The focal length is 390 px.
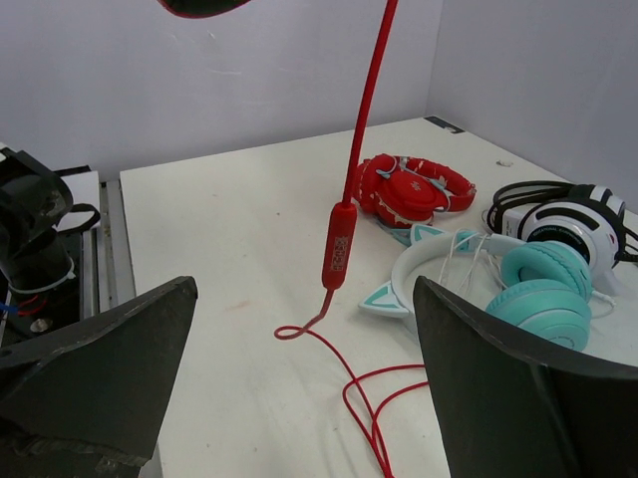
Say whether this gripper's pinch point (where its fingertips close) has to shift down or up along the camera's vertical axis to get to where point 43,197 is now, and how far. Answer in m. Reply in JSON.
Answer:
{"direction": "up", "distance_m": 0.063}

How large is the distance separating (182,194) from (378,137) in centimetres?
42.0

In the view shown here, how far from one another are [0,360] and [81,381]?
15 millimetres

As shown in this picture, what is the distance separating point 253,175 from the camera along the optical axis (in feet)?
2.240

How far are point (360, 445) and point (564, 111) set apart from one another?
0.637 meters

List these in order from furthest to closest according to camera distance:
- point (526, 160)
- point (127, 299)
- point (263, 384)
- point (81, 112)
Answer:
point (526, 160), point (81, 112), point (127, 299), point (263, 384)

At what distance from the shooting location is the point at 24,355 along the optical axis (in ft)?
0.236

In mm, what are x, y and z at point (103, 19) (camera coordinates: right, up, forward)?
(-328, 342, 585)

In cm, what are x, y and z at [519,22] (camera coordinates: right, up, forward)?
(35.1, 39.1, 67.6)

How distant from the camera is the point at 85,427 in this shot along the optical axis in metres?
0.079

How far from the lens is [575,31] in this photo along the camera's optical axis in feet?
1.975

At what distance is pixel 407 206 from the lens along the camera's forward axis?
1.697 feet

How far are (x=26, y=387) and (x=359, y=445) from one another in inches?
11.59

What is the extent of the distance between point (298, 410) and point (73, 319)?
0.858 feet

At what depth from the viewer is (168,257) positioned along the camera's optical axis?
501mm

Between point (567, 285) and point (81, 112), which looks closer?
point (567, 285)

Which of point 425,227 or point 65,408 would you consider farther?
point 425,227

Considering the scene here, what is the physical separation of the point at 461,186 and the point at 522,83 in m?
0.270

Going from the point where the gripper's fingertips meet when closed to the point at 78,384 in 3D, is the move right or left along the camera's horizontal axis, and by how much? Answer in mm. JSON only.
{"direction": "left", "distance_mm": 41}

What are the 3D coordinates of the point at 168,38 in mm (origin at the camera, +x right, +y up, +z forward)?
(-247, 339, 634)

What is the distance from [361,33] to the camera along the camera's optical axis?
2.524 feet

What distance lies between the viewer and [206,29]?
25.65 inches

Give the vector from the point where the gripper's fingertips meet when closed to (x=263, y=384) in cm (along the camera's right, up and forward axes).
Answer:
(-4.4, -11.1, 20.5)

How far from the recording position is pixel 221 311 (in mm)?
427

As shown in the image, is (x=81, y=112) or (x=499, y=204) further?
(x=81, y=112)

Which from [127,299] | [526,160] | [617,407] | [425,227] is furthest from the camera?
[526,160]

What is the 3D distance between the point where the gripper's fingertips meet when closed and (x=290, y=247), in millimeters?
370
